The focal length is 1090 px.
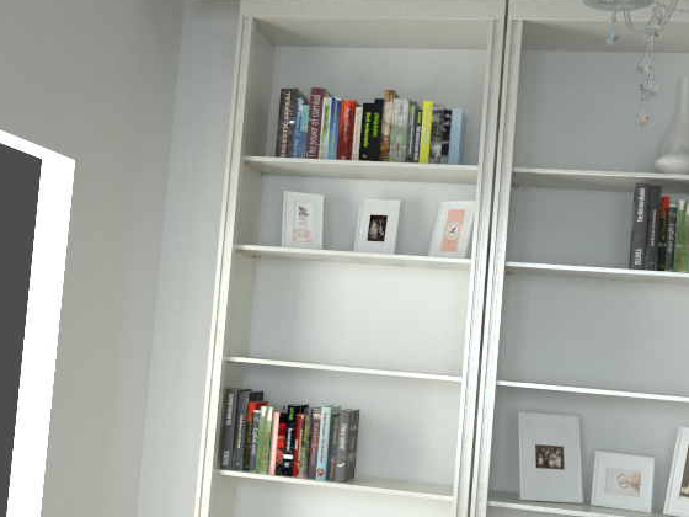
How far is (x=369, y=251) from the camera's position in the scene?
4065mm

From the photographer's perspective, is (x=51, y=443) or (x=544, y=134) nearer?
(x=51, y=443)

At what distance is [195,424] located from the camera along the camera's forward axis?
4.29 m

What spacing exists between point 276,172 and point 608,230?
1.27 m

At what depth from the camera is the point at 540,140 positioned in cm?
410

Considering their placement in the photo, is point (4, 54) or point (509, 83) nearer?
point (4, 54)

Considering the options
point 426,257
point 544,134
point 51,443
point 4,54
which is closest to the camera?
point 4,54

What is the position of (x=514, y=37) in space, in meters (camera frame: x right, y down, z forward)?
(0.59, -0.76, 3.78)

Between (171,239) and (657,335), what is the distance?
1.90 metres

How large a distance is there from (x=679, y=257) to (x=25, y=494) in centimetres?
229

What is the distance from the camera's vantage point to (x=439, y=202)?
4163 millimetres

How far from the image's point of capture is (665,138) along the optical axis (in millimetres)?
3914

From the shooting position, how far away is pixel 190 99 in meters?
4.41

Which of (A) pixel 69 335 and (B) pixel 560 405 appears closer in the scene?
(A) pixel 69 335

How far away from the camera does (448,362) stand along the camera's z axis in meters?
4.10

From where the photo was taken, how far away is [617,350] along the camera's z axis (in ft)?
13.0

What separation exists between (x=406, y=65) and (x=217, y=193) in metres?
0.90

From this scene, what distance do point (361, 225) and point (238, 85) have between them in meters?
0.69

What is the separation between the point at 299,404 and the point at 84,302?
2.89 ft

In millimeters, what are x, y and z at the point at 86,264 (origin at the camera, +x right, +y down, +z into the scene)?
(-886, 19, 3730)

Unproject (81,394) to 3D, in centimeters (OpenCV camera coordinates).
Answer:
(-91, 47, 375)

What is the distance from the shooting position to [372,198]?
413 centimetres

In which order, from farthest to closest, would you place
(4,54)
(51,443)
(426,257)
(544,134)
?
(544,134)
(426,257)
(51,443)
(4,54)
